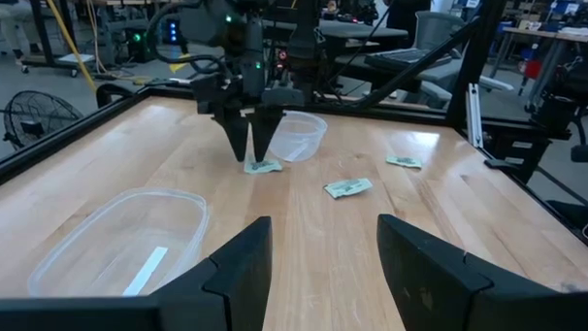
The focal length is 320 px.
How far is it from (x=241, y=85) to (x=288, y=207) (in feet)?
0.563

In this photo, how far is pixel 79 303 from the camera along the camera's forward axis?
0.035m

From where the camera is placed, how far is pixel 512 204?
1.505 ft

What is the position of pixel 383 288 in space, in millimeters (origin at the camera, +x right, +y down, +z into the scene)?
(86, 118, 297)

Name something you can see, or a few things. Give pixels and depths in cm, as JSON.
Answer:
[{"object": "oval container", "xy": [126, 234], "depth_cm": 32.8}]

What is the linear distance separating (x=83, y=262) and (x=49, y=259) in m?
0.029

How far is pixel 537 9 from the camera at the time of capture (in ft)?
12.485

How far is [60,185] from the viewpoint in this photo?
395mm

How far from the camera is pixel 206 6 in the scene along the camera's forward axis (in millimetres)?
364

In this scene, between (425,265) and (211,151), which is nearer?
(425,265)

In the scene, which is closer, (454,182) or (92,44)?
(454,182)

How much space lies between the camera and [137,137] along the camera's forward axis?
21.27 inches

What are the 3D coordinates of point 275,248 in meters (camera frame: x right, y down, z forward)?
(-0.020, 0.088, 0.333)

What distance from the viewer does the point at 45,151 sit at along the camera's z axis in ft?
1.499

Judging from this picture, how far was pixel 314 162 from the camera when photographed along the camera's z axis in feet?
1.697

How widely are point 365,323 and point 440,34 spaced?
1.932 metres

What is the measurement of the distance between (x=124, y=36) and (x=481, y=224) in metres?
4.418

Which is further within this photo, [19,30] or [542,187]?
[19,30]
